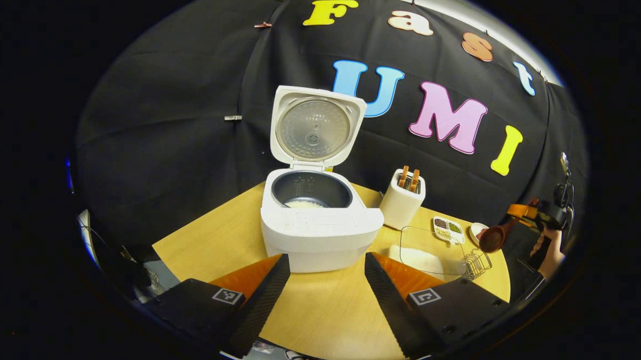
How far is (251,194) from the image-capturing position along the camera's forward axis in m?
0.592

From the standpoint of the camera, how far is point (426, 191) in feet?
2.365

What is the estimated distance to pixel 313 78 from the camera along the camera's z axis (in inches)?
28.67

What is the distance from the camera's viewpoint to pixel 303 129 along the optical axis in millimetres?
439

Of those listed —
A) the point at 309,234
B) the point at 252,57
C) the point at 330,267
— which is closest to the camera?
the point at 309,234

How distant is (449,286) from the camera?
0.059 metres

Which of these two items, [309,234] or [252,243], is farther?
[252,243]

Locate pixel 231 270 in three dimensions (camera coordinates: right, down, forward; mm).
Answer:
(-200, 229, 301)

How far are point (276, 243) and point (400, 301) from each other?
223mm

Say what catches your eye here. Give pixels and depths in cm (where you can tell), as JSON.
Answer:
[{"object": "glass rice container", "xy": [427, 250]}, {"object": "table", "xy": [324, 315]}, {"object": "rice cooker", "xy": [321, 228], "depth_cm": 25.0}, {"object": "wire chopstick holder", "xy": [477, 262]}]

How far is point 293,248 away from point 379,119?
0.683 m

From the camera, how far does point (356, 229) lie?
0.847ft

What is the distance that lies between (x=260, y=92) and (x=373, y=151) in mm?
698

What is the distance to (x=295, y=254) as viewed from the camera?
26.5cm

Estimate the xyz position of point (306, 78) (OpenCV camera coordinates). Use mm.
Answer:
(-72, -580, 730)

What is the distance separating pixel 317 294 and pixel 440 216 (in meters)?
0.624

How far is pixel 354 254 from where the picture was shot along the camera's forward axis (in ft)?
0.968
